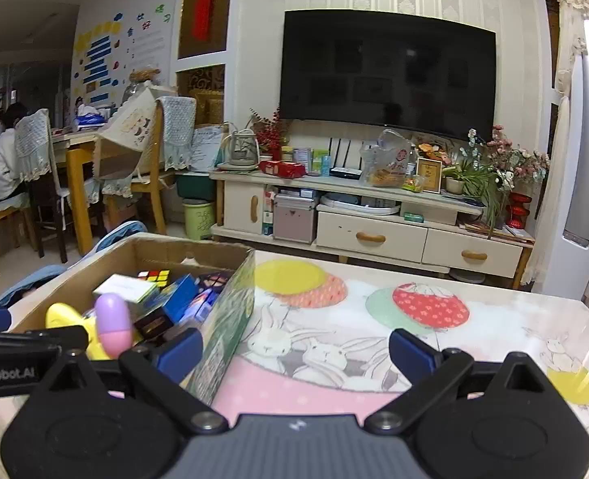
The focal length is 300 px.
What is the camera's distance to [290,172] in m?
1.413

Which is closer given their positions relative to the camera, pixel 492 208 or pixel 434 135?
pixel 492 208

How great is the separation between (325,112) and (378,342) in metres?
1.442

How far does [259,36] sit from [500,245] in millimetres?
1755

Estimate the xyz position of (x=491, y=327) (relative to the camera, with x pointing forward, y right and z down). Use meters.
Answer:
(0.390, 0.311, 0.133)

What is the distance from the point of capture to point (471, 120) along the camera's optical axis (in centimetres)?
132.4

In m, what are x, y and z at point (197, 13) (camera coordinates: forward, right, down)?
(1.506, -0.634, -1.504)

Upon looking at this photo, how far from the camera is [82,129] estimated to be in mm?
1263

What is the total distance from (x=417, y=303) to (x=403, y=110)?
1.300 meters

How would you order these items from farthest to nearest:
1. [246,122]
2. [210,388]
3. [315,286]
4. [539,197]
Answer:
1. [246,122]
2. [539,197]
3. [315,286]
4. [210,388]

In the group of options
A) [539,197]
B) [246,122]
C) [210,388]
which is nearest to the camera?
[210,388]

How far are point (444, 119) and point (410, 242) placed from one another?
0.701 meters

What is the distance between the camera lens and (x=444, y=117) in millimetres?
1371

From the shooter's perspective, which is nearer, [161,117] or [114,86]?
[161,117]

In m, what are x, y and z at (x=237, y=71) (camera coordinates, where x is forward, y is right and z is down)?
(1.619, -0.344, -1.026)

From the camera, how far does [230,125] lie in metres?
1.728

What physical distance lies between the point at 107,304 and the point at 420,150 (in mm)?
1574

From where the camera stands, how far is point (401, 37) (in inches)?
50.14

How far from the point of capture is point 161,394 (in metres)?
0.063

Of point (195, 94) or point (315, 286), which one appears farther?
point (195, 94)

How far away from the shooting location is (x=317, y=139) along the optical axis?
1.647 meters

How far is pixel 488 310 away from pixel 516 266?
1.125 m

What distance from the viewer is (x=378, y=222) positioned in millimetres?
1373
